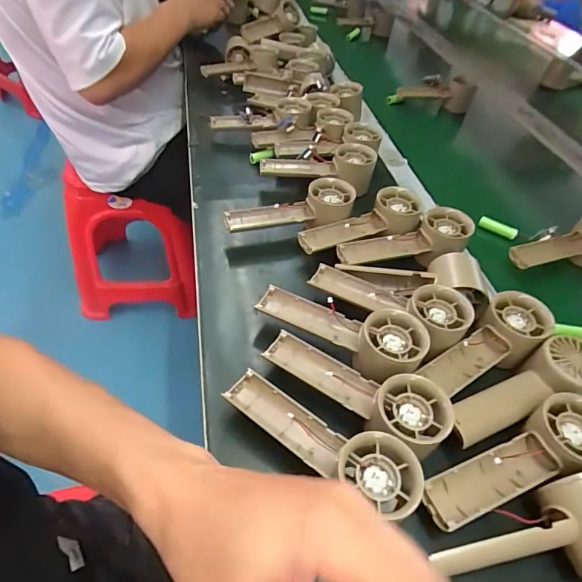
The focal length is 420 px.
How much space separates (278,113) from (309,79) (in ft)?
0.391

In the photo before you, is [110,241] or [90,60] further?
[110,241]

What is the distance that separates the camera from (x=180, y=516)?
0.573ft

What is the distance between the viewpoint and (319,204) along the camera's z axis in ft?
1.640

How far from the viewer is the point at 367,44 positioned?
1.207 metres

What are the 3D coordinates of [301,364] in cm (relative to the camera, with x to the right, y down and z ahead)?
(0.9, 6.5, 36.9)

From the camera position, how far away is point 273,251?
0.522 m

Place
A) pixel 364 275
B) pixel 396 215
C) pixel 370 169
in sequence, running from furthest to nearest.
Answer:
pixel 370 169 > pixel 396 215 > pixel 364 275

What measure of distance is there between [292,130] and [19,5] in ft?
1.707

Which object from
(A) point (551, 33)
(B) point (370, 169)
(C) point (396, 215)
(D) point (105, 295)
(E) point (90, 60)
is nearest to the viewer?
(C) point (396, 215)

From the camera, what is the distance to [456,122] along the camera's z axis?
94.4cm

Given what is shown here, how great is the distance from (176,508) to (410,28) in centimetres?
141.4

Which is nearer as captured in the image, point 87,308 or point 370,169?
point 370,169

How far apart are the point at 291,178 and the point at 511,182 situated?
1.380 meters

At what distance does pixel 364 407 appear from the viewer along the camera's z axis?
0.333 meters

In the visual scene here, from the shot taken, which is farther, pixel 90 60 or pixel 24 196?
pixel 24 196

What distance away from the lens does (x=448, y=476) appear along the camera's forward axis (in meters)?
0.306

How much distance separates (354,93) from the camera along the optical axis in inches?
28.77

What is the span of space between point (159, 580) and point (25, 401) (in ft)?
0.902

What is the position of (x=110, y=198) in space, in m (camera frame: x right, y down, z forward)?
(-0.463, -0.238, 1.073)

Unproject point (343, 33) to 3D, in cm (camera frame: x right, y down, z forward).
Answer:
(13.8, -68.1, 110.0)

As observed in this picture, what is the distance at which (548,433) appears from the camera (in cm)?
31.9

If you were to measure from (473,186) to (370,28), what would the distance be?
0.771 m
